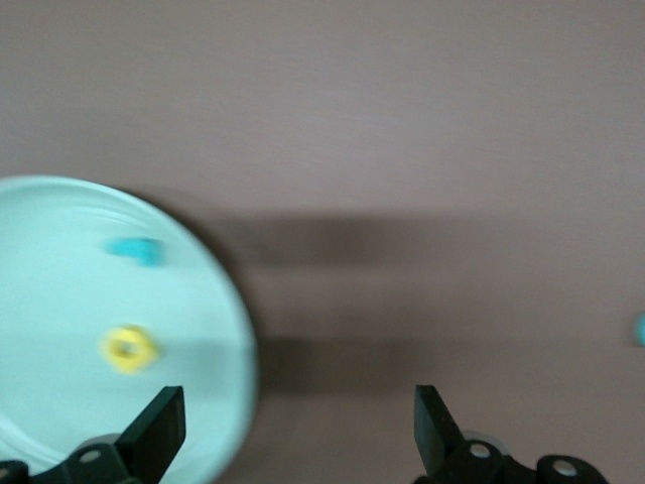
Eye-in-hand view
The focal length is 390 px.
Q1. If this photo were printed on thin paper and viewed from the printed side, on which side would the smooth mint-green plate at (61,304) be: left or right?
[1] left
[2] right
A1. 1

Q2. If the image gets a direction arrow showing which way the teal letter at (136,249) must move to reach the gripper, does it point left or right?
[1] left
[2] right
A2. 2

